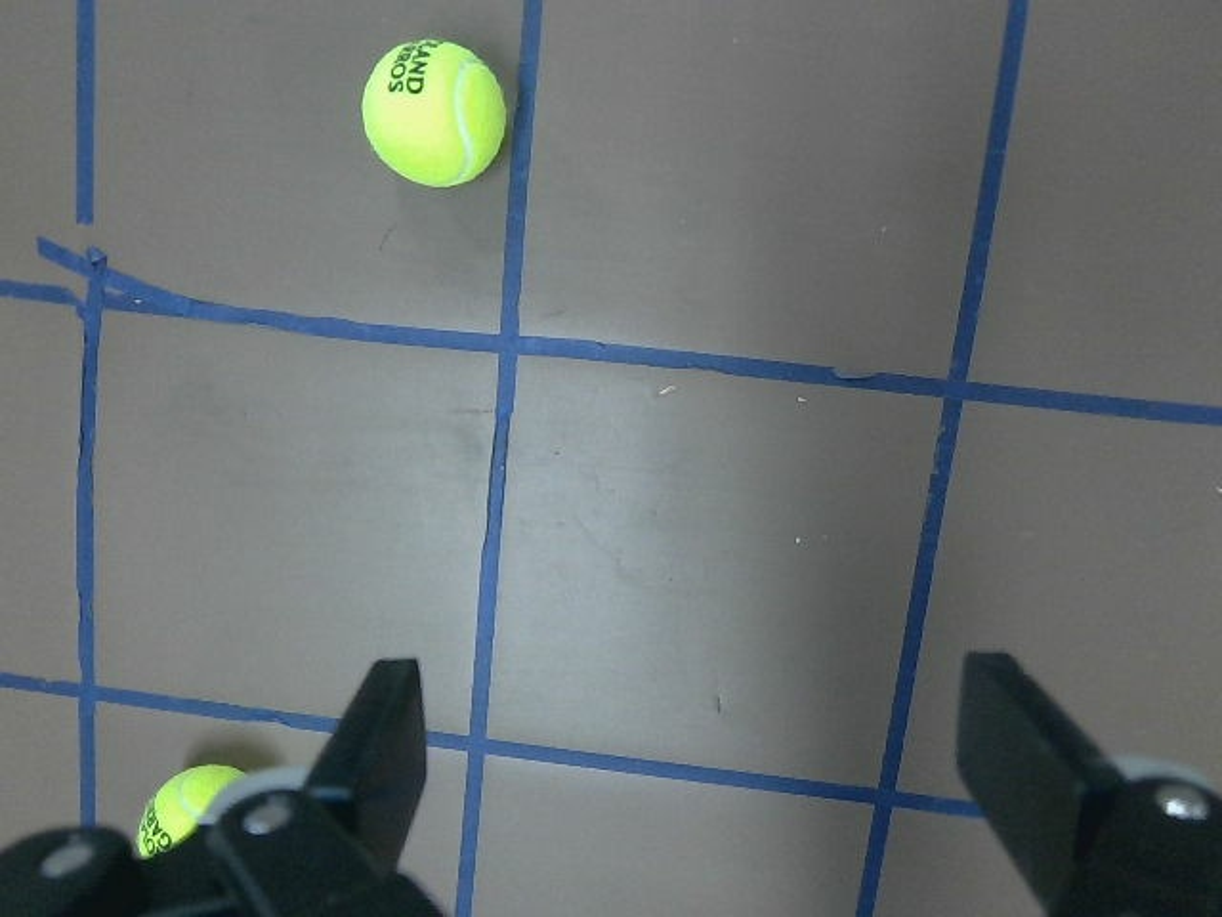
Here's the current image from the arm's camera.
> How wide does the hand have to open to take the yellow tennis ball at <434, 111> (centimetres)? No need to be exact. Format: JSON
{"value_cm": 7}
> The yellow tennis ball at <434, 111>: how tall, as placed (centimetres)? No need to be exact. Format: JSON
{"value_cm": 6}
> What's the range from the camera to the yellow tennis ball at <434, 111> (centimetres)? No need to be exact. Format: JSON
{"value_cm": 40}
